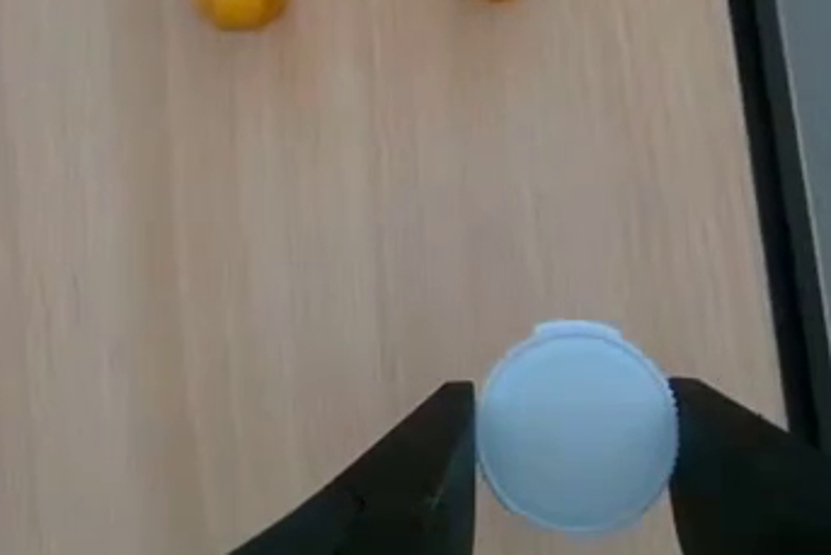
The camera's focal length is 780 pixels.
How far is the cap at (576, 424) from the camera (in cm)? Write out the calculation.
True span ~ 2.6 cm
Opposite edges: (576, 323), (576, 531)
Span in the image = 531 - 323 = 208 px
Depth = focal length * true span / span in the image = 780 * 2.6 / 208 = 9.8 cm
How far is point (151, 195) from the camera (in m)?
0.172
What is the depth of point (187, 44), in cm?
17.6
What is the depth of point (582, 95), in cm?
17.9
